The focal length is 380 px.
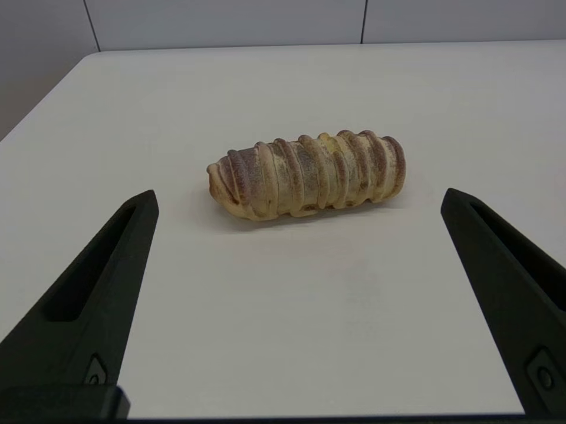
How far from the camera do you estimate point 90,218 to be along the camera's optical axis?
0.928 feet

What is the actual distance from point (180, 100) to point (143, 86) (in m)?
0.070

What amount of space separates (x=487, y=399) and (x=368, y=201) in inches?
6.17

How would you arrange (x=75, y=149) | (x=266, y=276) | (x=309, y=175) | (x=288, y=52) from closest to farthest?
1. (x=266, y=276)
2. (x=309, y=175)
3. (x=75, y=149)
4. (x=288, y=52)

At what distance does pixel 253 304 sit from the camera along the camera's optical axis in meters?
0.227

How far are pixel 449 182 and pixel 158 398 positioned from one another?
0.270m

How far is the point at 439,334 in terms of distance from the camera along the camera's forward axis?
0.696 feet

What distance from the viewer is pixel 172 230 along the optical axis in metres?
0.275

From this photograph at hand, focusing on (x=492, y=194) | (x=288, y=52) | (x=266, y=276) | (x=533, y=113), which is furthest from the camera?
(x=288, y=52)

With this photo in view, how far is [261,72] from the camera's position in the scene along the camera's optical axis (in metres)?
0.503

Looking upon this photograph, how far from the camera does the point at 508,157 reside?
0.351 m

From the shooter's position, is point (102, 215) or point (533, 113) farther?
point (533, 113)

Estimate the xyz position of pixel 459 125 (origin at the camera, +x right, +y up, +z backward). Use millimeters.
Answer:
(182, 89, -396)

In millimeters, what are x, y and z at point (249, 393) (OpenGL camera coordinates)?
(-17, -90, -187)

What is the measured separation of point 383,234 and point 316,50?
0.391 metres

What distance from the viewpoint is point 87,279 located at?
0.084m

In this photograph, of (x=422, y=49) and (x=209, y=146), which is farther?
(x=422, y=49)

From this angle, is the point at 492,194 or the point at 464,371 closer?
the point at 464,371

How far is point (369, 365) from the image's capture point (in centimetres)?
19.8

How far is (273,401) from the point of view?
0.184 meters

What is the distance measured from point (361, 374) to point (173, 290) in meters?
0.120

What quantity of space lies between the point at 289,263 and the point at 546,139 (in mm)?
301

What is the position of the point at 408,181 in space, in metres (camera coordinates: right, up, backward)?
(0.105, 0.025, -0.321)
